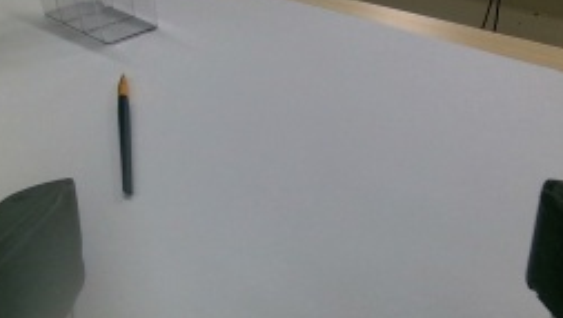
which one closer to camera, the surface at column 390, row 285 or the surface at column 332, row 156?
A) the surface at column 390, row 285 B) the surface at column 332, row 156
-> A)
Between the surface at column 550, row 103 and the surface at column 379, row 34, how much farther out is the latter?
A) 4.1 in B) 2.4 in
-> A)
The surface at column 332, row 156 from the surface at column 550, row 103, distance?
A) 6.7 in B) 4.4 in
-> A)
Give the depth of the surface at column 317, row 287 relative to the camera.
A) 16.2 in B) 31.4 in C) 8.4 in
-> C)
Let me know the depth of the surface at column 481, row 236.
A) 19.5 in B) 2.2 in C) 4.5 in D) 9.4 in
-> D)
